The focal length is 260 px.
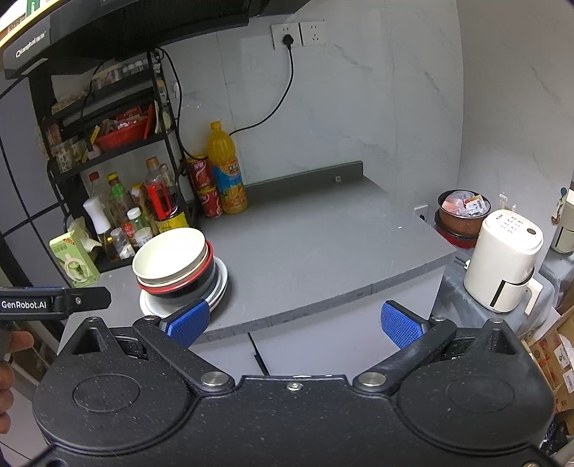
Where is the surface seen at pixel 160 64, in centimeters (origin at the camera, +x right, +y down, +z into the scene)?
(-34.9, -44.9, 53.0)

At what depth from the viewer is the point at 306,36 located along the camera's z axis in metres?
0.642

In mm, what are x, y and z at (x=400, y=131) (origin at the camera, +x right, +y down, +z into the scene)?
(400, -396, 901)

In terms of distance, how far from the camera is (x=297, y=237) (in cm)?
66.7

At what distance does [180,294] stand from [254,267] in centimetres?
19.9

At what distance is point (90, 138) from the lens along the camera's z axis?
1.809 ft

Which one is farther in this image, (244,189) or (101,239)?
(244,189)

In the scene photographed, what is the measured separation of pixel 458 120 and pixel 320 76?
673 millimetres

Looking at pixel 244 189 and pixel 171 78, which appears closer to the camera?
pixel 171 78

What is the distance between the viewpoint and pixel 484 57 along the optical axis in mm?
670

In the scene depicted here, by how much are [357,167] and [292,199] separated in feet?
0.911

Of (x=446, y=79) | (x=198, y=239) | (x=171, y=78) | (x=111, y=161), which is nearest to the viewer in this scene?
(x=198, y=239)

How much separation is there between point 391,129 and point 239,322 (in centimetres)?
83.3

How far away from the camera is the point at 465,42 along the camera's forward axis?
718mm

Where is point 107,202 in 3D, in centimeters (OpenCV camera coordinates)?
(-53.7, -9.9, 62.7)

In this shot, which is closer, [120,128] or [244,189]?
[120,128]

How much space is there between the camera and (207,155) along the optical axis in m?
0.735

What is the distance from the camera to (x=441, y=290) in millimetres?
793

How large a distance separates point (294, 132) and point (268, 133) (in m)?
0.086

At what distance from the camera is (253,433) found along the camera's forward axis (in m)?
0.040

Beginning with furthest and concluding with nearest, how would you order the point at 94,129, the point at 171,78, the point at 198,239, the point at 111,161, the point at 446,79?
the point at 446,79 → the point at 111,161 → the point at 171,78 → the point at 94,129 → the point at 198,239

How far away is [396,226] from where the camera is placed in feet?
2.130

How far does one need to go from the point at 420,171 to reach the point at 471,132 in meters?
0.316
